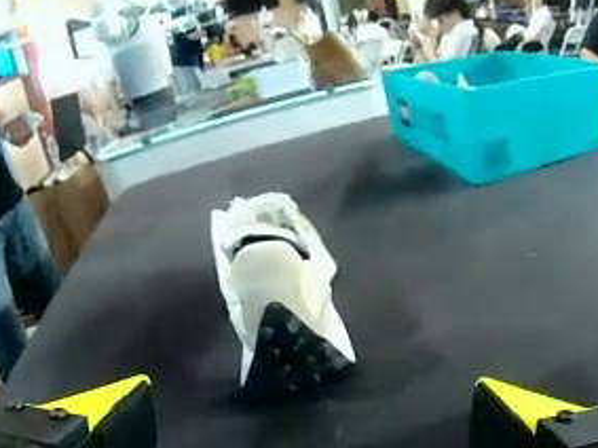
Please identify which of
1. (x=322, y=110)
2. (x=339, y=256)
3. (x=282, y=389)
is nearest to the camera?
(x=282, y=389)

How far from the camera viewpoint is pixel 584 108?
1.883ft

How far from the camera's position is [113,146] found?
5.564 feet

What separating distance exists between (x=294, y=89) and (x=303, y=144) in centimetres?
64.9

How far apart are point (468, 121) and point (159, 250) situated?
0.490 m

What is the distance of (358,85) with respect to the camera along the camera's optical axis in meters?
1.572

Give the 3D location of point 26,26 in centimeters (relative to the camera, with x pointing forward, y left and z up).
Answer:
(379.5, 295.3, 211.8)

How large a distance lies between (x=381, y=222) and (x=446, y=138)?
19.6 cm

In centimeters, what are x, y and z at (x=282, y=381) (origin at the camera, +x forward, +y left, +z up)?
(31.8, 1.3, -11.8)

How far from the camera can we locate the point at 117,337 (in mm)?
462

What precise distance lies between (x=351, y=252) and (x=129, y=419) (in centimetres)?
42.8

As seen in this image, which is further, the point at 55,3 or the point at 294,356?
the point at 55,3

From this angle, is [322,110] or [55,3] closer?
[322,110]

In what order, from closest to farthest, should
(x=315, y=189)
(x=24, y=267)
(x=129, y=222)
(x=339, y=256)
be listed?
1. (x=339, y=256)
2. (x=315, y=189)
3. (x=129, y=222)
4. (x=24, y=267)

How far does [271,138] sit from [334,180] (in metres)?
0.875

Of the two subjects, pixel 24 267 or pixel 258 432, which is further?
pixel 24 267

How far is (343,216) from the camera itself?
618mm

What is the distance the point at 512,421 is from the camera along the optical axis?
82 mm

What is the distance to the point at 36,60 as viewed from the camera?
397.4 cm

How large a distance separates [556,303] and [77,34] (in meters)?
5.534

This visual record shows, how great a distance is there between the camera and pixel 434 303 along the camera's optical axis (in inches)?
15.45

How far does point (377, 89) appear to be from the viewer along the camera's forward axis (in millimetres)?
1584

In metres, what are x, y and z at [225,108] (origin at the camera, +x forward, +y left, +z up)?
(1.595, 0.275, 0.426)
